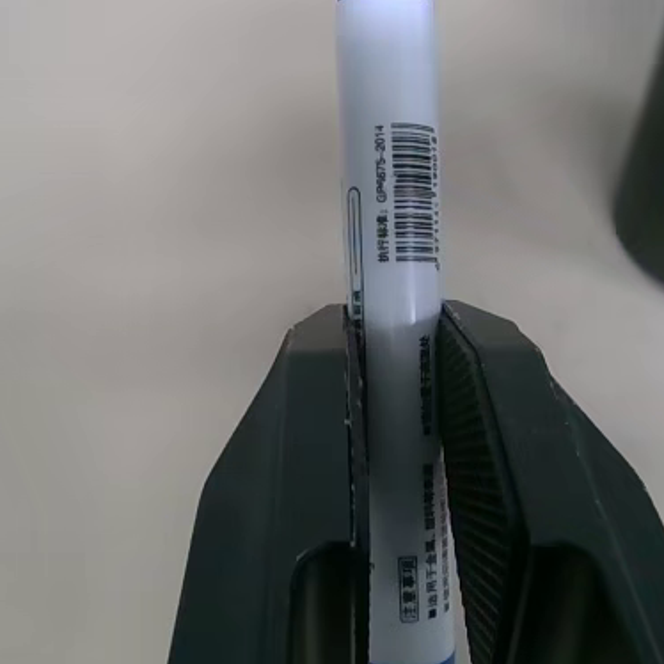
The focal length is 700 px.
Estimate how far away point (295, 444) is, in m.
0.065
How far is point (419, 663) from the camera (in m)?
0.091
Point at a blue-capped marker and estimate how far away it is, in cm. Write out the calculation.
Pixel: (386, 9)
Edge pixels: (349, 315), (438, 312)
Apparent size = √((438 − 349)² + (315 − 312)²) = 89 px
Actual size ≈ 1.2 cm
Distance from the camera = focal length × actual size / apparent size = 700 × 1.2 / 89 = 9.4 cm
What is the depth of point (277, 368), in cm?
7.8
